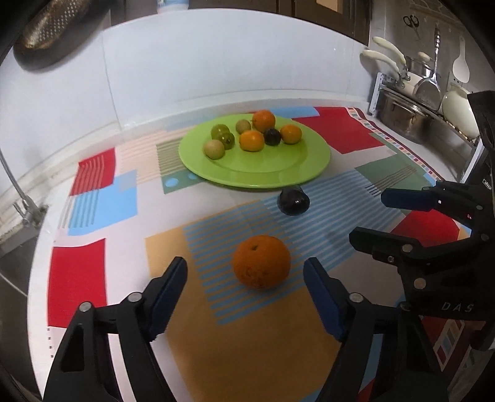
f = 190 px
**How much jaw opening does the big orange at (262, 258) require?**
4.1 centimeters.

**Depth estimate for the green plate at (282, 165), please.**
24.3 centimeters.

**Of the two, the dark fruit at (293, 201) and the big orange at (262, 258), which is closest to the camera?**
The big orange.

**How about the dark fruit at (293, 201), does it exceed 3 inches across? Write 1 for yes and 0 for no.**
0

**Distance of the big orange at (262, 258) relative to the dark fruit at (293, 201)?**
7.6 centimeters.

